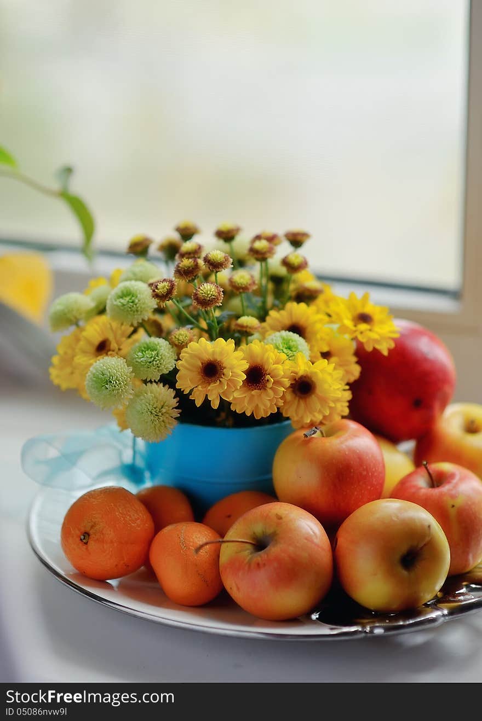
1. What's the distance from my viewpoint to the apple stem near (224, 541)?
0.70 m.
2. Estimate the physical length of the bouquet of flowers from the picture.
0.23 m.
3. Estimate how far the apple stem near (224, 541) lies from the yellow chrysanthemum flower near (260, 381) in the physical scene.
0.10 m.
